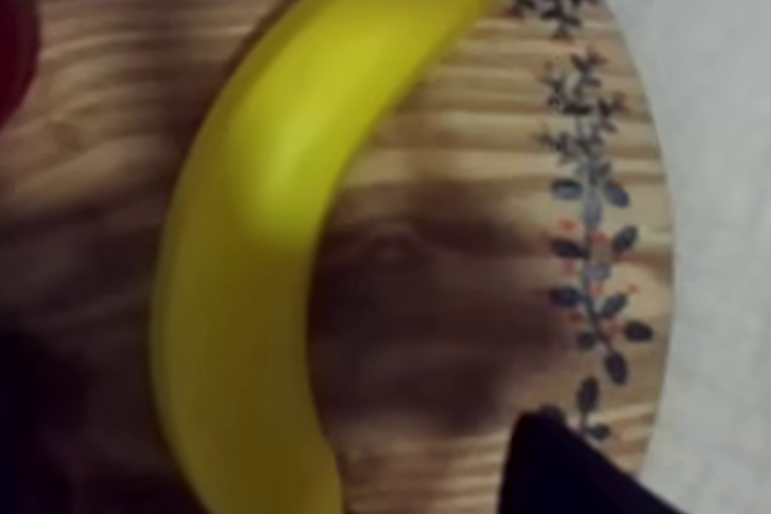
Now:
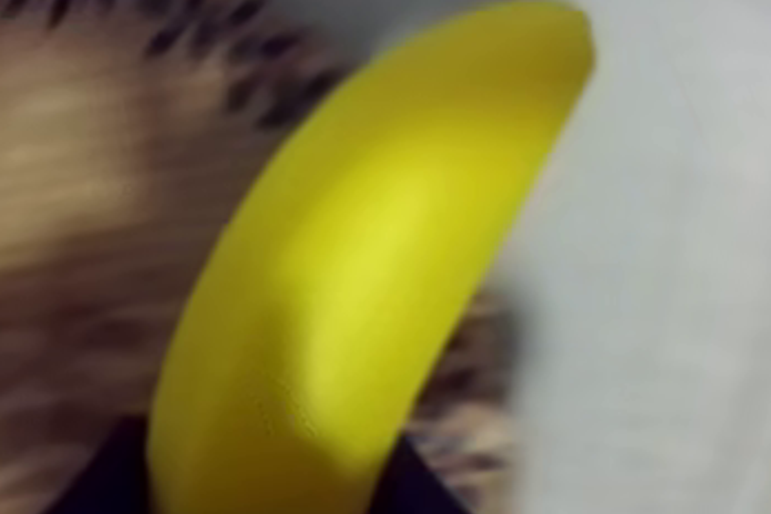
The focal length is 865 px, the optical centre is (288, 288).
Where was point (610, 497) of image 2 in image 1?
[737, 397]
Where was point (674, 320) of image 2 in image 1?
out of view
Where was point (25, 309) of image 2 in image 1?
[155, 116]
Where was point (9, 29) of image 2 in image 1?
out of view
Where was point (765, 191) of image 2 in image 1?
out of view
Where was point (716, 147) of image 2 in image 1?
out of view
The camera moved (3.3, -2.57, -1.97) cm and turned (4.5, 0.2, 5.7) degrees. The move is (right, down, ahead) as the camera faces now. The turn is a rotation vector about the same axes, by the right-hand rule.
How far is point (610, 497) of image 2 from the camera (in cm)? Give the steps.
In image 1: (737, 397)
Lens distortion: too large to triangulate
Depth ≈ 22.8 cm
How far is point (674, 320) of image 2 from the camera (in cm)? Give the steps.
In image 1: out of view, so can't triangulate
Depth ≈ 22.1 cm
